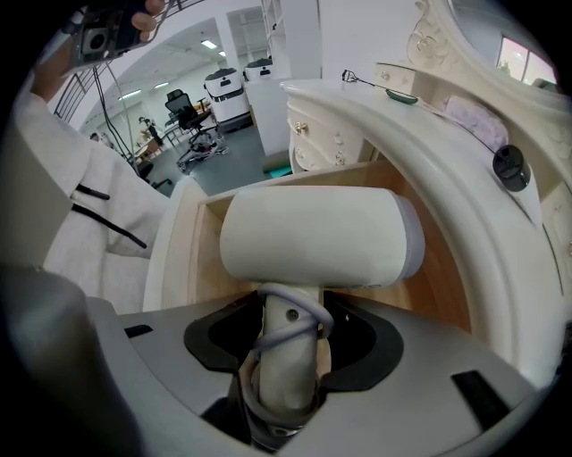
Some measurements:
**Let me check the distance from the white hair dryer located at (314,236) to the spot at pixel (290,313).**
5.1 centimetres

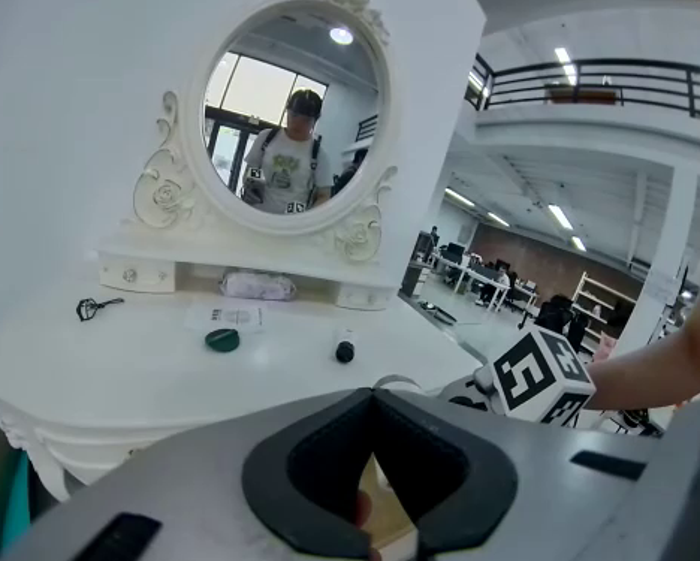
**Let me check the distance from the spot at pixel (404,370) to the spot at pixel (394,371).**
2.7 centimetres

